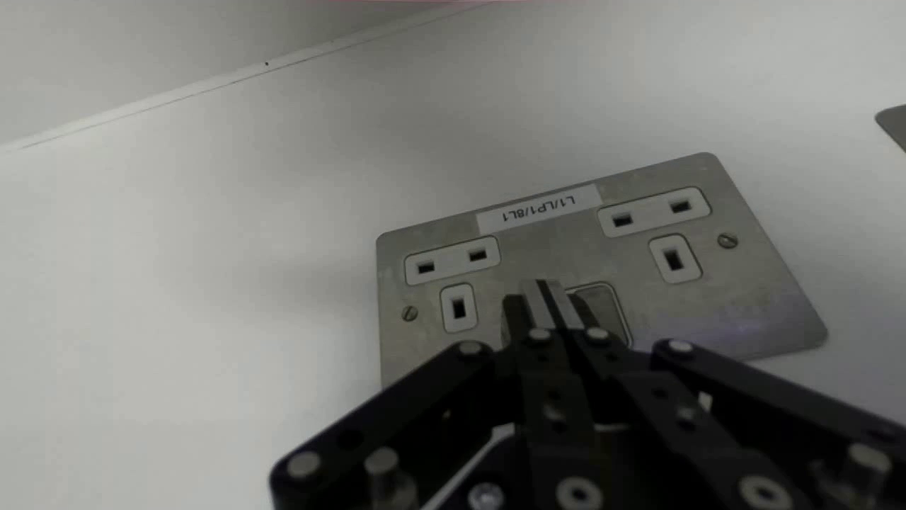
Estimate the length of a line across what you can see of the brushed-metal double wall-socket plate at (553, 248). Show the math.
True size ≈ 14.8 cm
Opposite edges: (377, 280), (779, 253)
Size in the image = √((779 − 377)² + (280 − 253)²) = 403 px
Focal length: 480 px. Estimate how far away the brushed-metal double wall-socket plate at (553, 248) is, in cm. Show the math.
Depth = focal length × true size ÷ size in the image = 480 × 14.8 ÷ 403 = 17.6 cm
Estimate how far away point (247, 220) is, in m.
0.245
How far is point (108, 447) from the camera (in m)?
0.193
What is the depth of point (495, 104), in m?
0.246
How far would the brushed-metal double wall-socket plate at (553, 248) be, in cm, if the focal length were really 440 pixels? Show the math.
Depth = focal length × true size ÷ size in the image = 440 × 14.8 ÷ 403 = 16.2 cm
